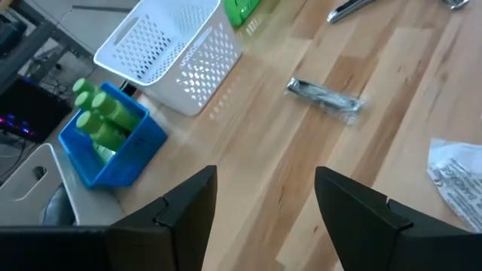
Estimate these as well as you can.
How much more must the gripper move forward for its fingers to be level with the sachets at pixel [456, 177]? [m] 0.066 m
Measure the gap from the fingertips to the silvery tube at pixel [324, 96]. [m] 0.177 m
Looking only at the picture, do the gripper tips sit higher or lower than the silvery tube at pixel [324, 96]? lower
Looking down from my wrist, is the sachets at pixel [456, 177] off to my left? no
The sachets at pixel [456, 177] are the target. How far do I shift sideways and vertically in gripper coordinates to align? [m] 0.152 m right, 0.036 m down
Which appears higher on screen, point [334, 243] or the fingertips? the fingertips
